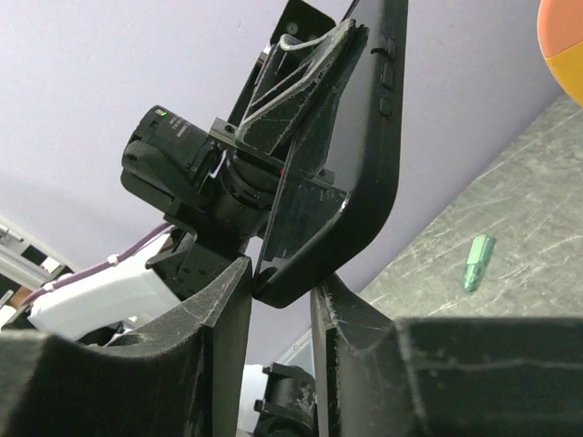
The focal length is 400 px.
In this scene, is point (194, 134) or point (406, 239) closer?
point (194, 134)

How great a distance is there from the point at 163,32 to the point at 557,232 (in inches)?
24.56

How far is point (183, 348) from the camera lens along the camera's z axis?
0.07m

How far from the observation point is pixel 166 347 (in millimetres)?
66

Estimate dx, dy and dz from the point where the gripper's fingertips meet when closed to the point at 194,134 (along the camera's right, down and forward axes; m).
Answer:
(-0.067, -0.079, 0.139)

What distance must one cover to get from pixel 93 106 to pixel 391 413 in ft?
2.45

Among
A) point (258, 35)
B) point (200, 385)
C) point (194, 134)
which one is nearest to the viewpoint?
point (200, 385)

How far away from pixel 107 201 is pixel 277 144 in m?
0.62

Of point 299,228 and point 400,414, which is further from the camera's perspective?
point 299,228

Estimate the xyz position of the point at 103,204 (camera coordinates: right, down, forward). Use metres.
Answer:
(-0.348, -0.026, 0.734)

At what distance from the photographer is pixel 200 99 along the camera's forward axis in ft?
2.15

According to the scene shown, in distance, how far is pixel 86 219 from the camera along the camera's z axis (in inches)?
29.44

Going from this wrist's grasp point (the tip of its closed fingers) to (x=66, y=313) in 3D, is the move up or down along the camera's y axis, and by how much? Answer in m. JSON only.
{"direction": "down", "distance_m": 0.078}

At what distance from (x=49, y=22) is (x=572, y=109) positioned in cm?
81.3

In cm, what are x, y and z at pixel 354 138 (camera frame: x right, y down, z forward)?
(1.6, -2.1, 10.2)

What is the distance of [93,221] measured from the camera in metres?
0.75

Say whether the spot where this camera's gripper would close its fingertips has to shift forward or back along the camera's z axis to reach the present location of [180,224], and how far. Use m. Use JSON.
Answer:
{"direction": "forward", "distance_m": 0.171}

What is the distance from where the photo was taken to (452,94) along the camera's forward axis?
0.64m

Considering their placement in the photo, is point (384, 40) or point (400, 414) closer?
point (400, 414)

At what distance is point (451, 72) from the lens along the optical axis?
0.62 meters

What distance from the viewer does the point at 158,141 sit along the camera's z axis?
281 millimetres

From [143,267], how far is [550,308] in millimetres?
413

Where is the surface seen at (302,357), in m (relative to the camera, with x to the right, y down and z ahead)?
(0.022, 0.268, 0.764)

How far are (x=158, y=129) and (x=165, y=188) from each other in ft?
0.14

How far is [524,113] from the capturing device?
646 mm

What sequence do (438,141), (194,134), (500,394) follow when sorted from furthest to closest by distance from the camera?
1. (438,141)
2. (194,134)
3. (500,394)

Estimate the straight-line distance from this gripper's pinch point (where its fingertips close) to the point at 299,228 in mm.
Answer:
35
